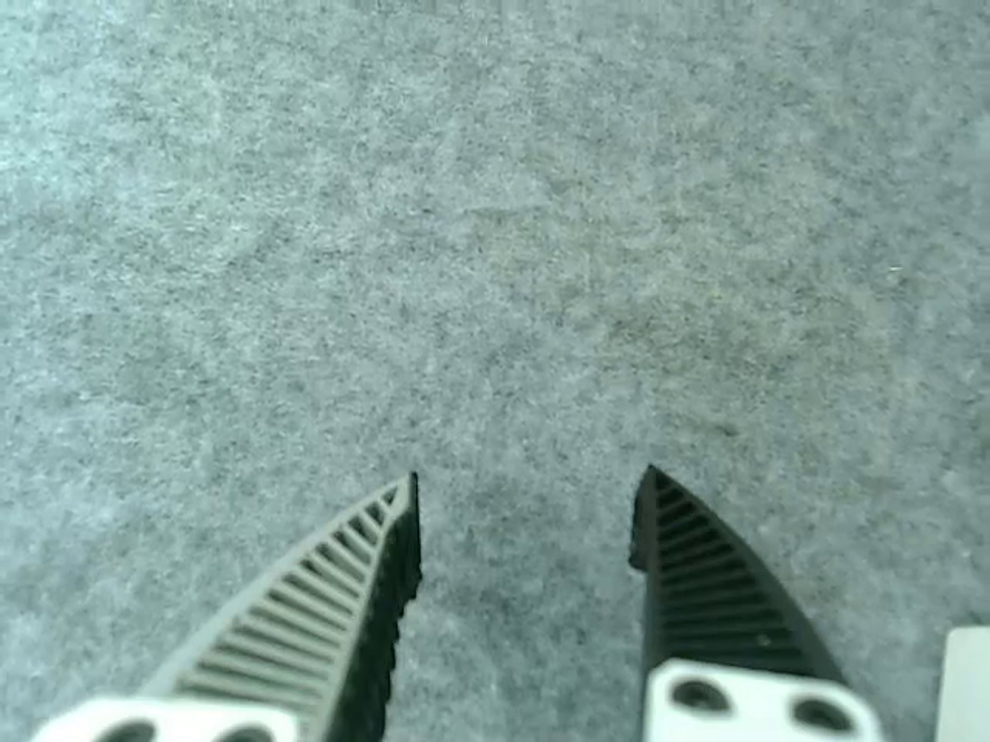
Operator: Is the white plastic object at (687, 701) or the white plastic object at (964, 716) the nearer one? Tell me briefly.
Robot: The white plastic object at (687, 701) is closest.
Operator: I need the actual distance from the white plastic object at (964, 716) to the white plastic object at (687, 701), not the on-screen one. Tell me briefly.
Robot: roughly 4.8 in
